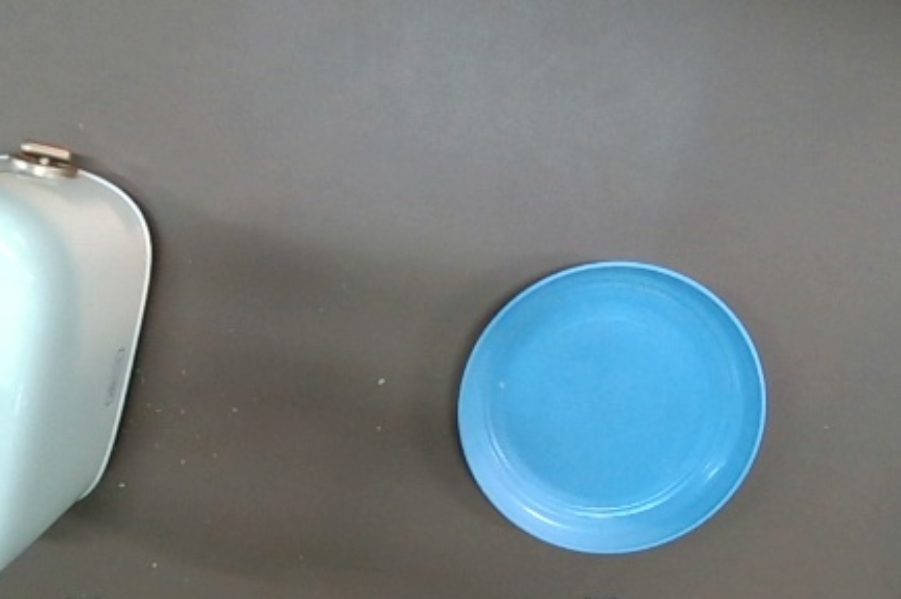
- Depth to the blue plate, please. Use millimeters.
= 545
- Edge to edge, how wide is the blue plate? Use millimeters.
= 200
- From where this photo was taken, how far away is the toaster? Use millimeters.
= 392
